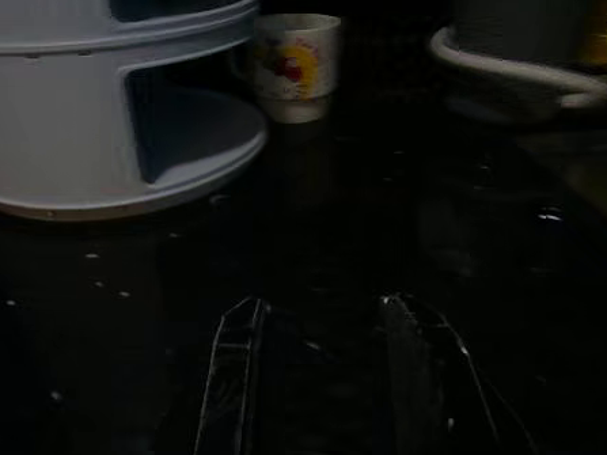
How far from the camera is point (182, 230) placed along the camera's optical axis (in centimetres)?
34.9

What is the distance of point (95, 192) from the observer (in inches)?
14.03

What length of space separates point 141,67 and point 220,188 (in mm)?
105

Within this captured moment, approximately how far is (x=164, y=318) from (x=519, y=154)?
12.70 inches

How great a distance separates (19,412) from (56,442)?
25 millimetres

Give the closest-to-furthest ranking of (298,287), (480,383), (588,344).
(480,383) < (588,344) < (298,287)

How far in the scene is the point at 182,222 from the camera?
358mm

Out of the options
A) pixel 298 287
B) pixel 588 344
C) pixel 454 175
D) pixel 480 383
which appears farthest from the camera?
pixel 454 175

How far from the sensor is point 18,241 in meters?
0.339

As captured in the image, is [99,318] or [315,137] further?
[315,137]

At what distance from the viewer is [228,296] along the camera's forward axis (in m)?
0.288

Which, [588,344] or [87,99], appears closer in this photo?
[588,344]

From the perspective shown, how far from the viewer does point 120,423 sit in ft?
0.708

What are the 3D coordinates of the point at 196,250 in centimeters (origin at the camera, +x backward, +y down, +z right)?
(-32.8, 1.4, -6.4)

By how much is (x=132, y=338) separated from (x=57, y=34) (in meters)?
0.175

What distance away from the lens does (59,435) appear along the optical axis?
0.211m

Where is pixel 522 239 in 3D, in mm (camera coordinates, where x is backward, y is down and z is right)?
(-335, 7, 131)

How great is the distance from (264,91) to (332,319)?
0.970 ft

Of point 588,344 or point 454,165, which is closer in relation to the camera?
point 588,344

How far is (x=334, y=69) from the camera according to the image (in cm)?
51.2

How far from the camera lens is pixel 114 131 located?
34.1 cm

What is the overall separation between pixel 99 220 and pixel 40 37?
11.6 cm

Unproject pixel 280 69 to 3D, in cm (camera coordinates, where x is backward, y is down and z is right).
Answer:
(-49.0, -13.8, -2.1)
